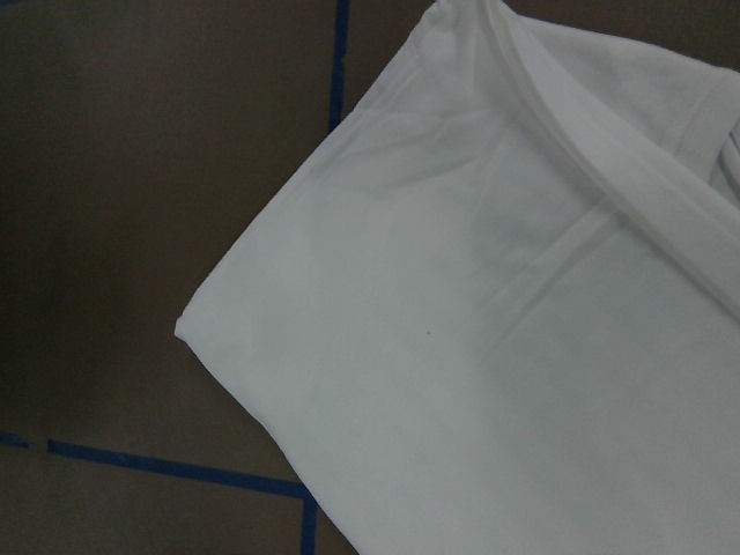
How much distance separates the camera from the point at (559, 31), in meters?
Measured from the camera, the point at (559, 31) is 0.323 meters away.

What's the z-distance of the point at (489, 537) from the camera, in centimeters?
The distance between the lens and the point at (489, 537) is 30.5 centimeters.

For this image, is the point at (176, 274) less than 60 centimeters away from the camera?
yes

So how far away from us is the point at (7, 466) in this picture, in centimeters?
The point at (7, 466) has a depth from the camera of 44.2 centimeters.

